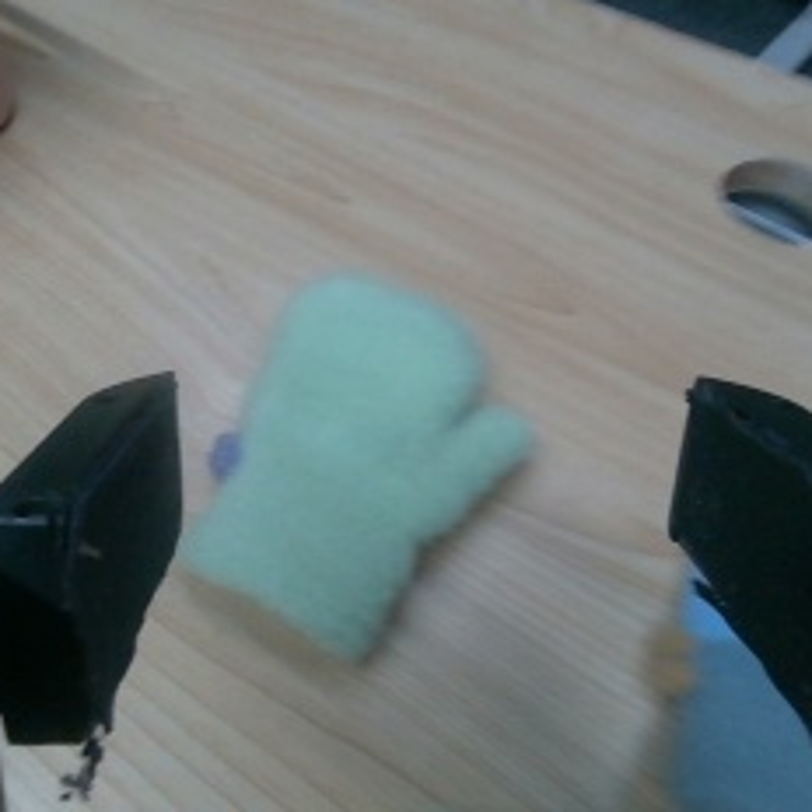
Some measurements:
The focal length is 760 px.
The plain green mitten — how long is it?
0.103 m
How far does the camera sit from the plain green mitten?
0.217 m
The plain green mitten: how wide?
0.071 m
